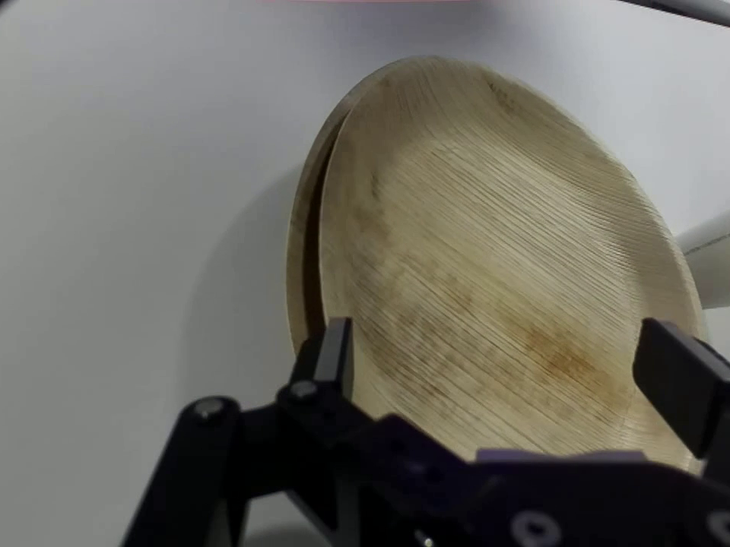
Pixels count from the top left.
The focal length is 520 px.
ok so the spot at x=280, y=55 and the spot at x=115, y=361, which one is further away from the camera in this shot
the spot at x=280, y=55
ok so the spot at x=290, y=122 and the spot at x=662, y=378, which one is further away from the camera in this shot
the spot at x=290, y=122
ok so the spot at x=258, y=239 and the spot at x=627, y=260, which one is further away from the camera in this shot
the spot at x=627, y=260
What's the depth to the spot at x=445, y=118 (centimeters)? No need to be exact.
27 centimeters
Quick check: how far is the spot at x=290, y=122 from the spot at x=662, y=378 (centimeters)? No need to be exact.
21 centimeters
